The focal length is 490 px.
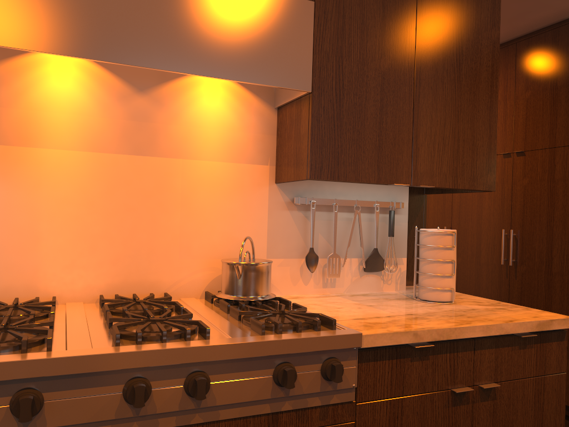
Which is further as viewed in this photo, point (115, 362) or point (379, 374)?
point (379, 374)

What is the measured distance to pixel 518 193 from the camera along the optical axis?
3.49 metres

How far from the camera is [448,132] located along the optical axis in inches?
77.9

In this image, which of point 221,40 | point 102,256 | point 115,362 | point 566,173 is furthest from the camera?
point 566,173

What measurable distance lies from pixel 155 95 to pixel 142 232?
50cm

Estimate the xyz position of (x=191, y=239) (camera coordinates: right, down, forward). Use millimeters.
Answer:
(-350, 100, 1866)

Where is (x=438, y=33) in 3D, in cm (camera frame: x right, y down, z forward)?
(61, -71, 195)

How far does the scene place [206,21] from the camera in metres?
1.57

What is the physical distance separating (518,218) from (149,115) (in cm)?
276

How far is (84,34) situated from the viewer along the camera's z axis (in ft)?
4.66

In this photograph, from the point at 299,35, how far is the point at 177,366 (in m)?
1.15

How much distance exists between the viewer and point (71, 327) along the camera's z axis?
134 centimetres

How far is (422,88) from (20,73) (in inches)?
56.7

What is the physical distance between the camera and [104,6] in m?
1.44

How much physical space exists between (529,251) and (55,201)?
9.91ft

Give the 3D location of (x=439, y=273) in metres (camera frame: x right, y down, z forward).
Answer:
(0.61, 0.24, 1.94)

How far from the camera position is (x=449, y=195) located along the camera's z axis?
4112 millimetres

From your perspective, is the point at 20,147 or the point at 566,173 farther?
the point at 566,173

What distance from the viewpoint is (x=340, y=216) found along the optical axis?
2.13 m

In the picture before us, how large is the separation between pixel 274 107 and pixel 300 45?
344 mm

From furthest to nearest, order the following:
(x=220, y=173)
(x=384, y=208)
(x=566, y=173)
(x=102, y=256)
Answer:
(x=566, y=173), (x=384, y=208), (x=220, y=173), (x=102, y=256)

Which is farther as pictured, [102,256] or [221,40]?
[102,256]

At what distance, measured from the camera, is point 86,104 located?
1712 mm
